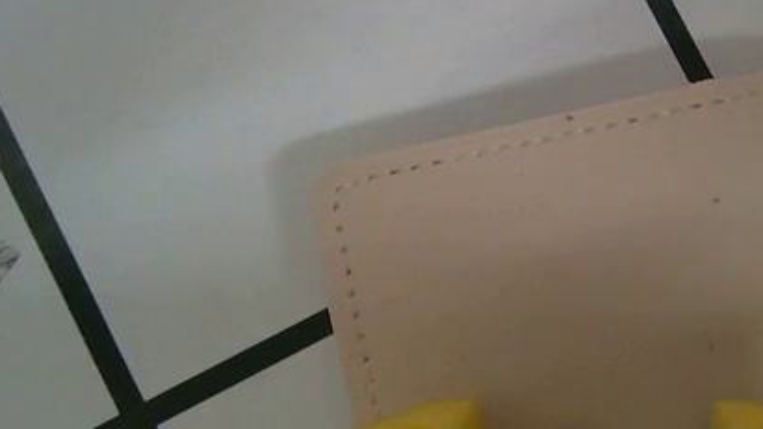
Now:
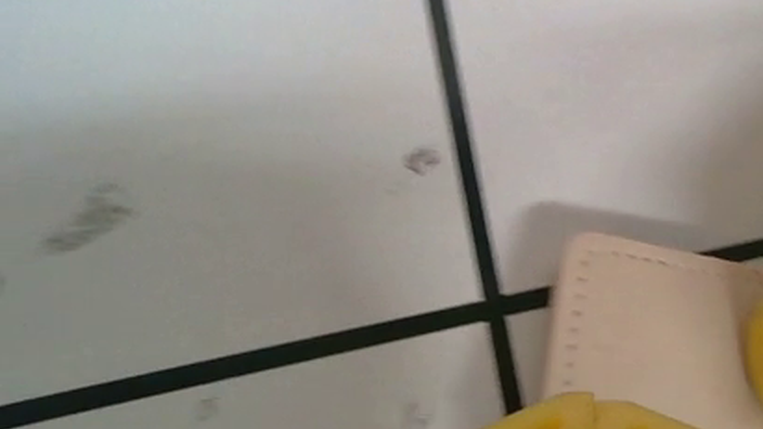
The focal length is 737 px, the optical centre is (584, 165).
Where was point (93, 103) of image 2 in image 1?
out of view
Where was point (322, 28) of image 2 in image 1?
out of view
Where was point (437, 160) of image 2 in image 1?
[13, 258]
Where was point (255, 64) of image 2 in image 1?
out of view
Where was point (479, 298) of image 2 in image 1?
[111, 413]
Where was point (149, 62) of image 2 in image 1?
out of view
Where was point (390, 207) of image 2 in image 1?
out of view
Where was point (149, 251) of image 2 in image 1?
out of view
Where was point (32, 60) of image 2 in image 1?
out of view
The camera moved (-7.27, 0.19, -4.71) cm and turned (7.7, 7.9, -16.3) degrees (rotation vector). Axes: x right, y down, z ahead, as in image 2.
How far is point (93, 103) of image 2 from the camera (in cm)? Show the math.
In image 1: out of view, so can't triangulate
Depth by eye ≈ 12.8 cm
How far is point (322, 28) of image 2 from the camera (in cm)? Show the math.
In image 1: out of view, so can't triangulate
Depth by eye ≈ 14.0 cm
